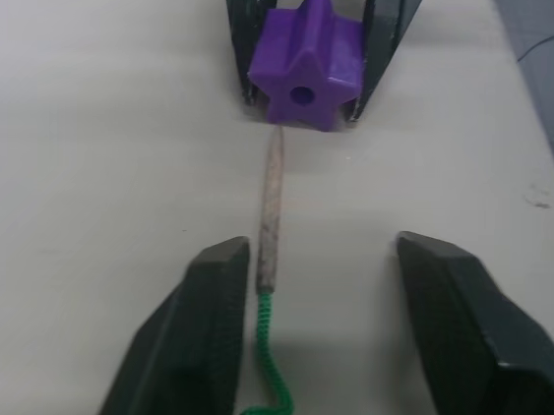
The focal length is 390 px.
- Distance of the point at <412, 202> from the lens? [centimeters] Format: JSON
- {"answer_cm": 11.1}
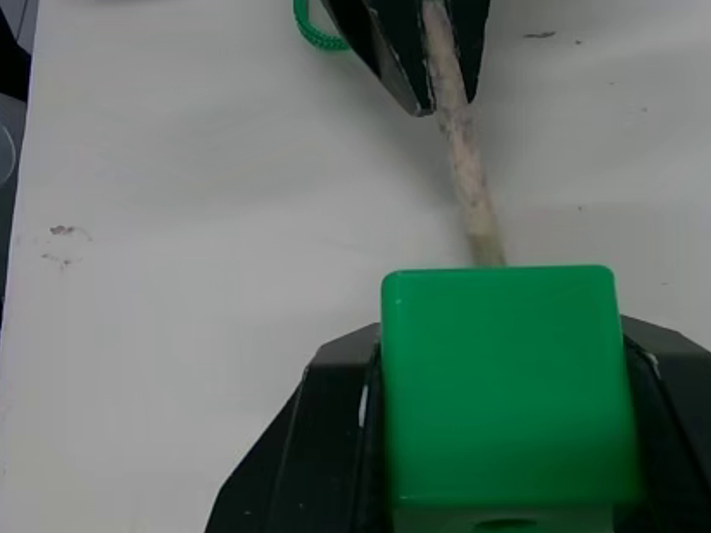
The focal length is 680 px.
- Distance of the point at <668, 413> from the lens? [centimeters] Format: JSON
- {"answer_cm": 6.4}
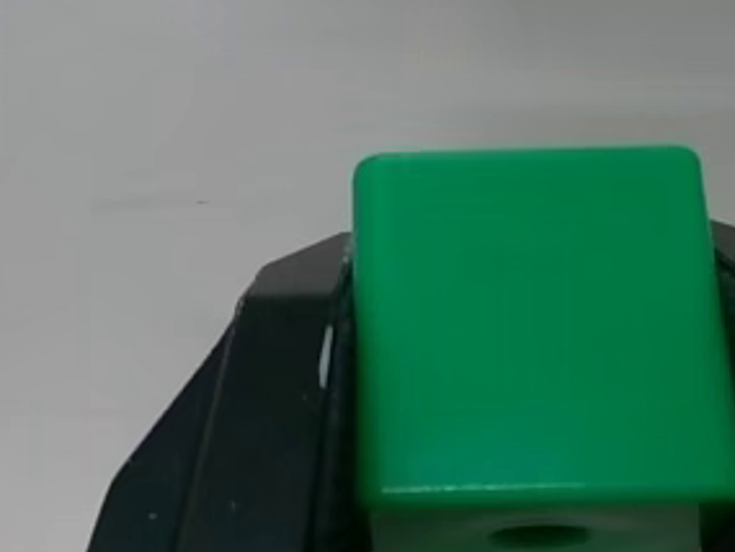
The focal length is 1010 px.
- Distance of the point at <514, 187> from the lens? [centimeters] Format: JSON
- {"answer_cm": 8.1}
